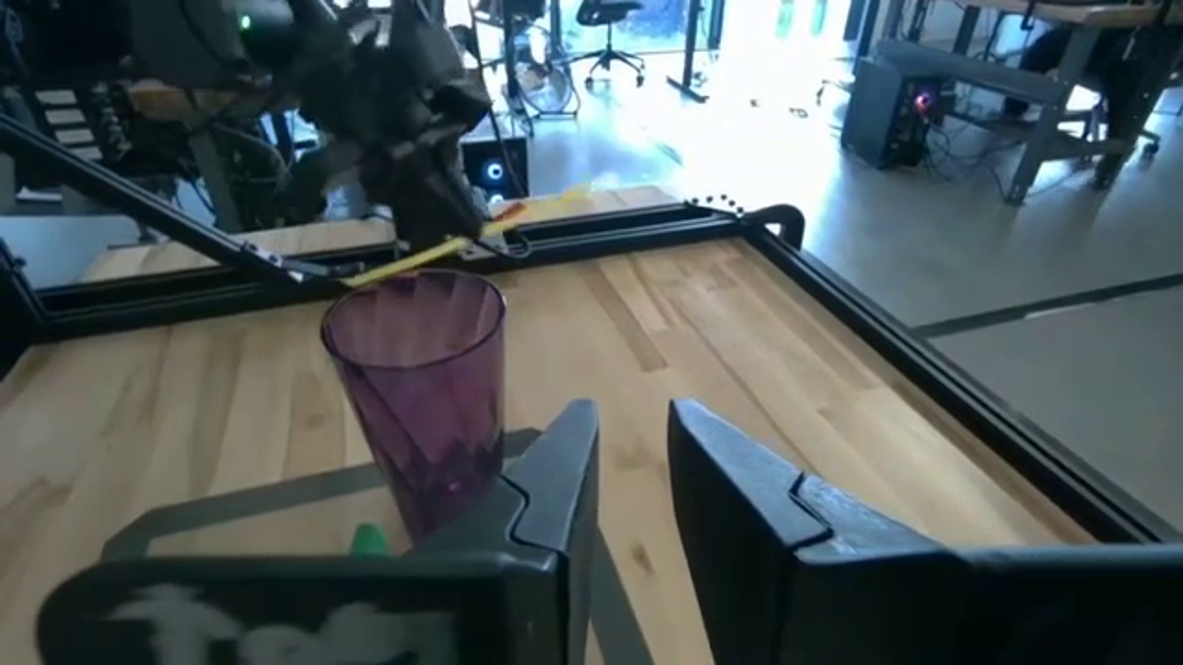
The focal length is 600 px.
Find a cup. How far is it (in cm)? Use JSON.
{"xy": [418, 377], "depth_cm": 27.0}
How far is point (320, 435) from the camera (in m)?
0.447
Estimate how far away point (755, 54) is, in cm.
471.1
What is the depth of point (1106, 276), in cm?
225.6
